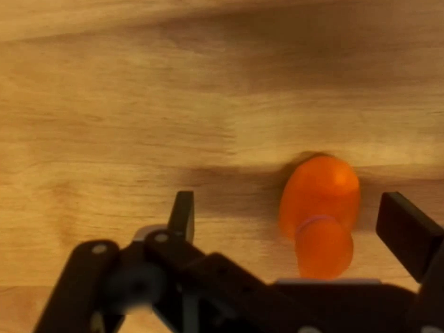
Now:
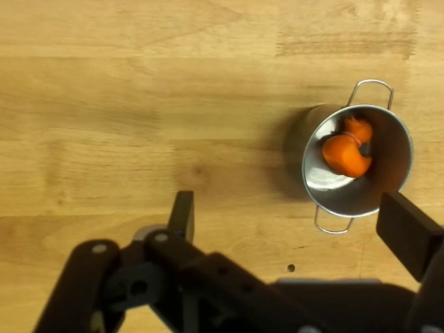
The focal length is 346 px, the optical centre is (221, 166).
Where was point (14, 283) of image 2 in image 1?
out of view
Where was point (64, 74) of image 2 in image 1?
[53, 70]
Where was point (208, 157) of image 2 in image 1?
hidden
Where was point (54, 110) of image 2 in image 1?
[50, 135]
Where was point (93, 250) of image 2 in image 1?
on the gripper
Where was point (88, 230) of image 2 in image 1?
hidden
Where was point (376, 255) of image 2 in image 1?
out of view
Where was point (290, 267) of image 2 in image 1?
out of view
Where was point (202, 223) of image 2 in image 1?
hidden
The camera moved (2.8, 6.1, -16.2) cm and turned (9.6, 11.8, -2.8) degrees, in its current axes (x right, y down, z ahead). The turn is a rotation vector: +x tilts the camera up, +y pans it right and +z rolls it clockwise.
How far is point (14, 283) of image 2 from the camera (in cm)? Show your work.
In image 1: out of view, so can't triangulate
Estimated depth ≈ 37.1 cm
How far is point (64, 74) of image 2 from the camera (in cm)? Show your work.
In image 1: (53, 70)
Lens distortion: small
Corrected for the turn = (53, 70) rotated by (-9.6, -11.8, 2.8) degrees = (-34, 111)
Parallax in x = -34 - 64 = -98 px
Pixels from centre = -34 - 221 = -255 px
Depth = (focal length · move right - pixels from centre · move ahead) / parallax = (346 · 2.8 - (-255) · (-16.2)) / (-98) = (968.8 - 4131) / (-98) = -3162.2 / (-98) = 32.3 cm
